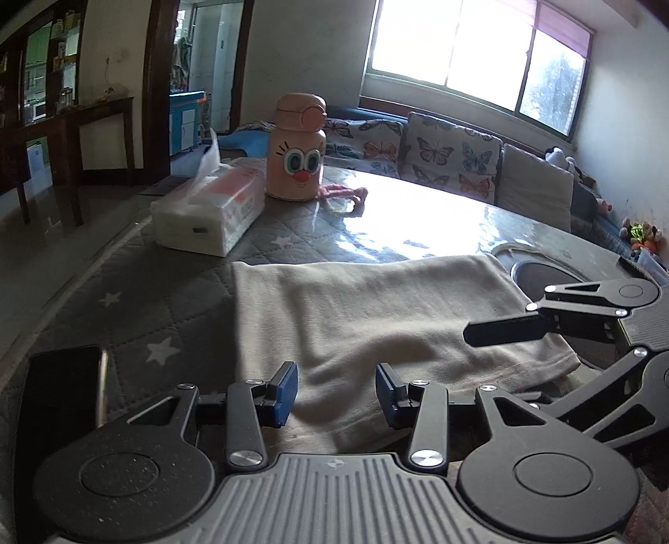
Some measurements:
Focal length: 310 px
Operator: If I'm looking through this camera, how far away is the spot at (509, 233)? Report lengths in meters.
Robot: 0.490 m
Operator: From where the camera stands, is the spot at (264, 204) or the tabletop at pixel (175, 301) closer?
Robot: the tabletop at pixel (175, 301)
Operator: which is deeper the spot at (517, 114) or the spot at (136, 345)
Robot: the spot at (517, 114)
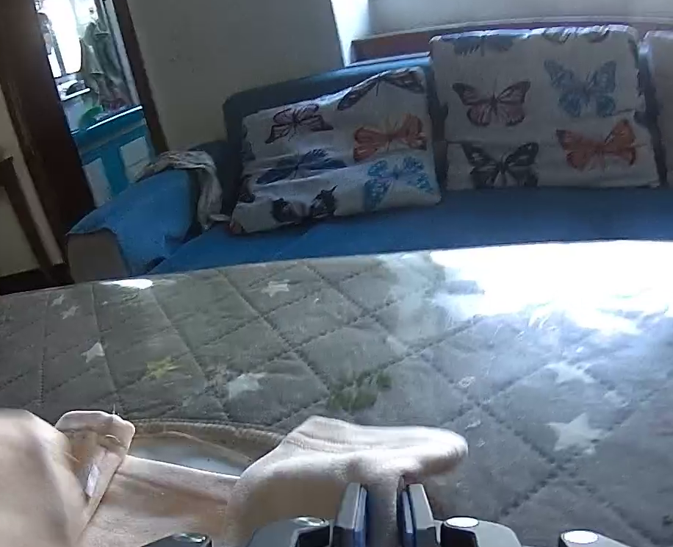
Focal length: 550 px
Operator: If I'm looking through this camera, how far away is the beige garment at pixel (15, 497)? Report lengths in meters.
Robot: 0.183 m
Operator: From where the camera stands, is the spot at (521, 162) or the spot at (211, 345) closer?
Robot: the spot at (211, 345)
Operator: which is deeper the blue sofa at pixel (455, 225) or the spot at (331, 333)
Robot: the blue sofa at pixel (455, 225)
